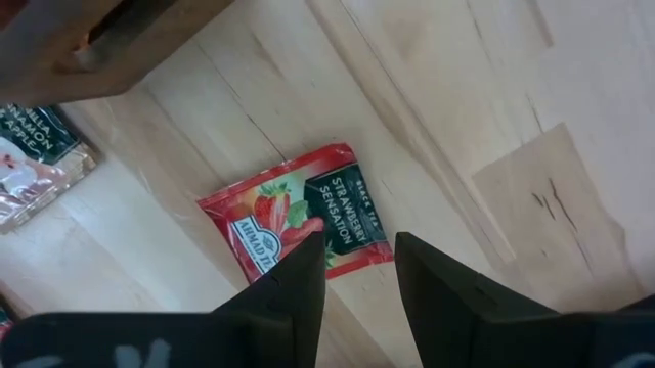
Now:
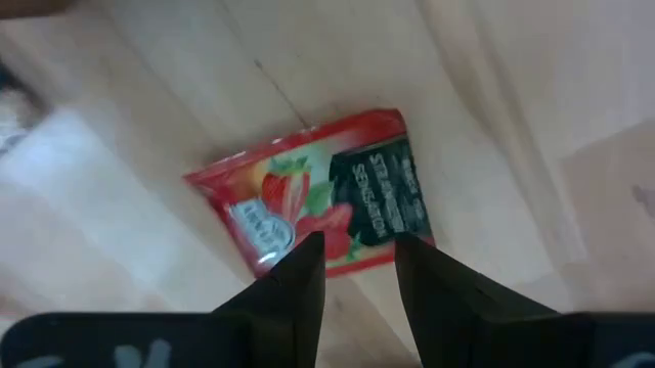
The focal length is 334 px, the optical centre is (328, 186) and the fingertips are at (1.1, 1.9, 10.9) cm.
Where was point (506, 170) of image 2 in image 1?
[434, 186]
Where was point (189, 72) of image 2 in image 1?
[203, 125]
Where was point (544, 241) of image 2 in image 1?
[478, 243]
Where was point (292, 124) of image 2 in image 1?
[275, 159]
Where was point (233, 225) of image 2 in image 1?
[233, 239]
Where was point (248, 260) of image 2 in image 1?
[244, 269]
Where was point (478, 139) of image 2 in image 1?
[409, 163]
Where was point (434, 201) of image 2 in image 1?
[384, 212]
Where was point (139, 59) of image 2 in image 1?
[169, 119]
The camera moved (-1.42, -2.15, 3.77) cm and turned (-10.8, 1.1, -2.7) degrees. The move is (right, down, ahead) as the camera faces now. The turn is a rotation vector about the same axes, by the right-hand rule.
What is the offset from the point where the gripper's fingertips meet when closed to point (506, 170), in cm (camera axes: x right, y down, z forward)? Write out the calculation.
In image 1: (434, 186)
Lens distortion: small
With the camera's turn undone = (434, 186) rotated by (10.8, -1.1, 2.7) degrees = (430, 127)
Parallax in x = 430 - 506 = -76 px
Pixels from centre = 430 - 328 = 102 px
Depth = (focal length · move right - pixels from centre · move ahead) / parallax = (334 · (-1.42) - 102 · 3.77) / (-76) = (-474.28 - 384.54) / (-76) = -858.82 / (-76) = 11.3 cm
Right of the camera = (x - centre x) · depth / focal length = (506 - 328) · 11.3 / 334 = 6.0 cm
Down from the camera = (y - centre y) · depth / focal length = (170 - 186) · 11.3 / 334 = -0.5 cm
Offset = (right, down, depth) - fingertips = (6.0, -0.5, 11.3) - (1.1, 1.9, 10.9) = (4.9, -2.4, 0.4) cm
If I closed now, would that point be between the fingertips? no
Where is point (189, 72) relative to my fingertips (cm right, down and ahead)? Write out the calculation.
In image 1: (203, 125)
Lens distortion: small
With the camera's turn undone = (203, 125) rotated by (10.8, -1.1, 2.7) degrees = (193, 50)
Parallax in y = 50 - 72 = -22 px
Pixels from centre = 50 - 186 = -136 px
Depth = (focal length · move down - pixels from centre · move ahead) / parallax = (334 · (-2.15) - (-136) · 3.77) / (-22) = (-718.1 - (-512.72)) / (-22) = -205.38 / (-22) = 9.3 cm
Right of the camera = (x - centre x) · depth / focal length = (189 - 328) · 9.3 / 334 = -3.9 cm
Down from the camera = (y - centre y) · depth / focal length = (72 - 186) · 9.3 / 334 = -3.2 cm
Offset = (right, down, depth) - fingertips = (-3.9, -3.2, 9.3) - (1.1, 1.9, 10.9) = (-5.0, -5.1, -1.6) cm
If I closed now, would that point be between the fingertips? no
